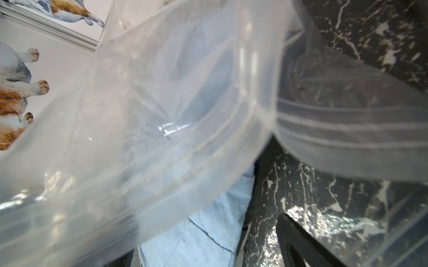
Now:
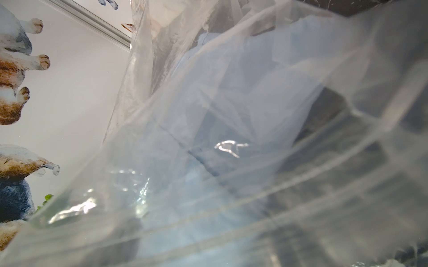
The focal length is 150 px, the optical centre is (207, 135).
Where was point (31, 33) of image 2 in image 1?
[29, 62]
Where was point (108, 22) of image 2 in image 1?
[99, 41]
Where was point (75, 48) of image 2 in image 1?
[70, 70]
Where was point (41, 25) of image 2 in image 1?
[37, 54]
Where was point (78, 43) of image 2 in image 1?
[73, 65]
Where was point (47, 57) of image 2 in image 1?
[45, 82]
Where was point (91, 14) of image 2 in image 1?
[82, 36]
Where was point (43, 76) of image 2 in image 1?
[44, 101]
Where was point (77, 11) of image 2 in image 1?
[69, 35]
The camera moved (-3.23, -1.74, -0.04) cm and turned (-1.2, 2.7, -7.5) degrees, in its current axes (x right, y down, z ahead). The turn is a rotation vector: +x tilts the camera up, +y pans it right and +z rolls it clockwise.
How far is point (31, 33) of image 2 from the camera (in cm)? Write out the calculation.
Match in image 1: (29, 62)
Lens distortion: small, but non-square pixels can throw off triangulation
Depth ≈ 46.1 cm
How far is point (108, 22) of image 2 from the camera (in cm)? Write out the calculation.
Match in image 1: (99, 41)
Lens distortion: small, but non-square pixels can throw off triangulation
Depth ≈ 56.9 cm
